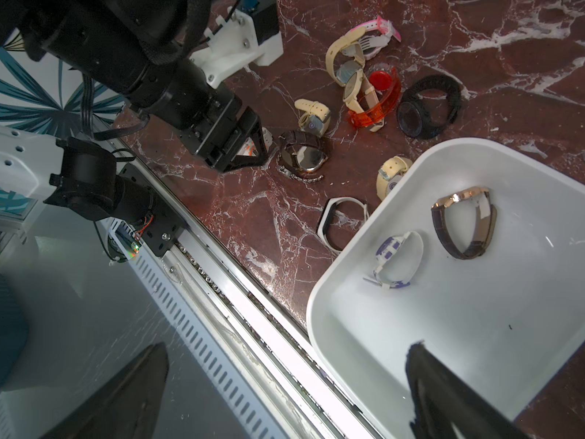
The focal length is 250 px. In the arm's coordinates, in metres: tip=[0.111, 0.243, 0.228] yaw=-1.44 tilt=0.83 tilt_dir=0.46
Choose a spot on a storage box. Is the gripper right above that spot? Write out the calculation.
Storage box: at (488, 323)
Where the gripper would land: (344, 319)
Offset right in the image: about 0.138 m
Offset up in the image: about 0.000 m
Image right, in the arm's axes = (cos(yaw), sin(yaw)) = (cos(-1.44), sin(-1.44)) = (0.130, -0.991)
Image up, in the arm's axes = (-sin(yaw), cos(yaw)) = (0.991, 0.130)
Move = offset right * image right + offset up * image up = 0.138 * (0.130, -0.991) + 0.000 * (0.991, 0.130) = (0.018, -0.137) m
Target = tip + move = (0.111, 0.243) + (0.018, -0.137) = (0.129, 0.106) m
Distance to move = sqrt(0.018^2 + (-0.137)^2) = 0.138 m
Lined up (within 0.02 m)? 0.138 >= 0.02, so no
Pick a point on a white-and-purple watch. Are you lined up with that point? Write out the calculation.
White-and-purple watch: at (396, 258)
Where the gripper would land: (344, 319)
Offset right in the image: about 0.064 m
Offset up in the image: about 0.062 m
Image right, in the arm's axes = (cos(yaw), sin(yaw)) = (cos(-1.44), sin(-1.44)) = (0.130, -0.991)
Image up, in the arm's axes = (-sin(yaw), cos(yaw)) = (0.991, 0.130)
Move = offset right * image right + offset up * image up = 0.064 * (0.130, -0.991) + 0.062 * (0.991, 0.130) = (0.070, -0.055) m
Target = tip + move = (0.111, 0.243) + (0.070, -0.055) = (0.181, 0.188) m
Distance to move = sqrt(0.070^2 + (-0.055)^2) = 0.089 m
Lined up (within 0.02 m)? 0.089 >= 0.02, so no
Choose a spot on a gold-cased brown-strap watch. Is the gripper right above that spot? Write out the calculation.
Gold-cased brown-strap watch: at (465, 224)
Where the gripper would land: (344, 319)
Offset right in the image: about 0.135 m
Offset up in the image: about 0.093 m
Image right, in the arm's axes = (cos(yaw), sin(yaw)) = (cos(-1.44), sin(-1.44)) = (0.130, -0.991)
Image up, in the arm's axes = (-sin(yaw), cos(yaw)) = (0.991, 0.130)
Move = offset right * image right + offset up * image up = 0.135 * (0.130, -0.991) + 0.093 * (0.991, 0.130) = (0.110, -0.122) m
Target = tip + move = (0.111, 0.243) + (0.110, -0.122) = (0.221, 0.121) m
Distance to move = sqrt(0.110^2 + (-0.122)^2) = 0.164 m
Lined up (within 0.02 m)? 0.164 >= 0.02, so no
